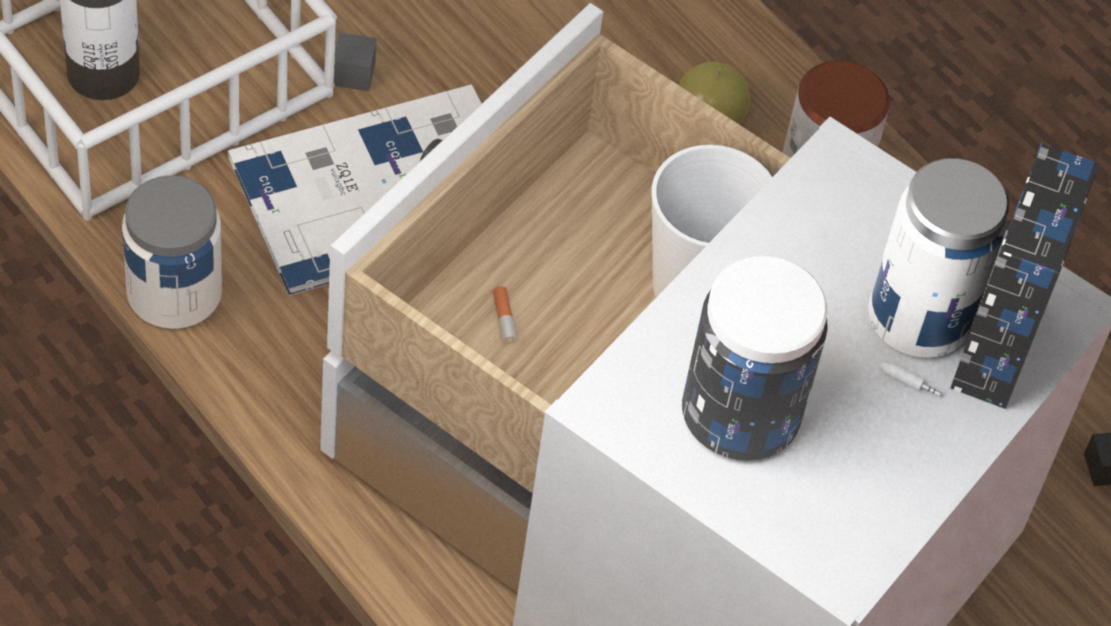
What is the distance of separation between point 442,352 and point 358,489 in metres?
0.25

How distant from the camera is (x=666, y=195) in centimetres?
202.4

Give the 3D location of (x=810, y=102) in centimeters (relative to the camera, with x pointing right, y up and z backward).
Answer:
(20.2, 16.6, -224.7)

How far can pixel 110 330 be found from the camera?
3018 mm

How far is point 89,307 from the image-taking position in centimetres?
303.3

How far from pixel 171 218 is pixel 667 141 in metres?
0.38

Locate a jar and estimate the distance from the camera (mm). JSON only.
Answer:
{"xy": [172, 252], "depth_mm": 2122}

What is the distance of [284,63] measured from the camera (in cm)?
227.1

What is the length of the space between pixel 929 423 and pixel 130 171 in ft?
2.47

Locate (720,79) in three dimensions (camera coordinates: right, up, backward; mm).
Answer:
(136, 192, -2323)

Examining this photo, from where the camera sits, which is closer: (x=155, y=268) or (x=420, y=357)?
(x=420, y=357)

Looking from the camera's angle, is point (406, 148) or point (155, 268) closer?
point (155, 268)

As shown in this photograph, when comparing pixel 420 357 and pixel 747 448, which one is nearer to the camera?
pixel 747 448

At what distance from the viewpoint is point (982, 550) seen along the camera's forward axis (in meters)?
2.04

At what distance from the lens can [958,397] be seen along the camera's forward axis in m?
1.87

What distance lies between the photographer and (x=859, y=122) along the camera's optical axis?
2240 mm

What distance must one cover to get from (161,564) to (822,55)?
3.323 ft

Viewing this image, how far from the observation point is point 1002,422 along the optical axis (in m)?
1.86
